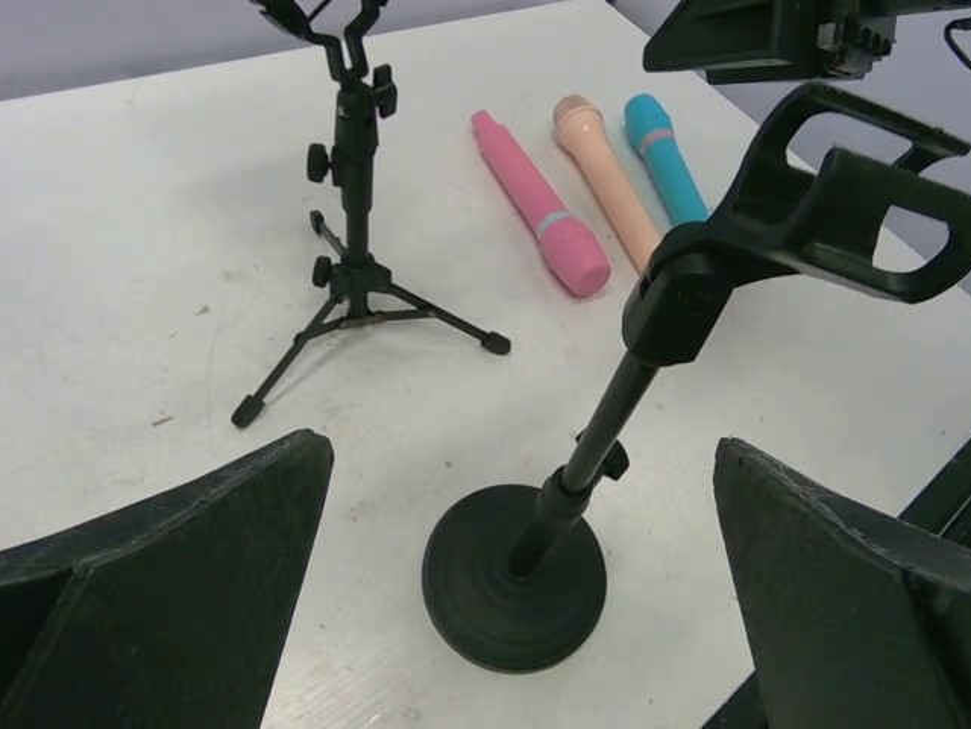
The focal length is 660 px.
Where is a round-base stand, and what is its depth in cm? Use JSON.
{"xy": [515, 623], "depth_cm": 38.4}
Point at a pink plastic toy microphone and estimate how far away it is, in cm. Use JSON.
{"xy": [574, 254], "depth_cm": 53.7}
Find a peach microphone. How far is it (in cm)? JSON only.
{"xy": [578, 120], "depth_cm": 64.2}
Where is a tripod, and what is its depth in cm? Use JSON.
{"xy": [358, 277], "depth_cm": 44.1}
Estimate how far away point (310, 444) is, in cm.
13.9
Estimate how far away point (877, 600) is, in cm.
7.6
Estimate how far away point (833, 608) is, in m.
0.09
